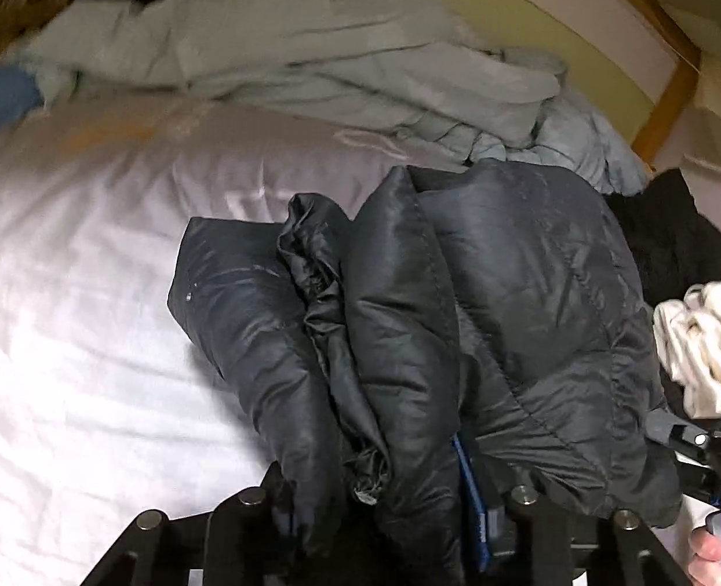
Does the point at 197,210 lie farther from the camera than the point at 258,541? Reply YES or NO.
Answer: YES.
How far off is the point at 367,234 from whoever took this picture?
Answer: 0.110 meters.
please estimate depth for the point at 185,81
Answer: 0.523 meters.
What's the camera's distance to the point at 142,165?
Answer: 0.302 meters.
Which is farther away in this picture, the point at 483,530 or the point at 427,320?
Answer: The point at 427,320.
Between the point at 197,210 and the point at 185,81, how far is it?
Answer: 0.456 meters.
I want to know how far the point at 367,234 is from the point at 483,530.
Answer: 0.088 meters.
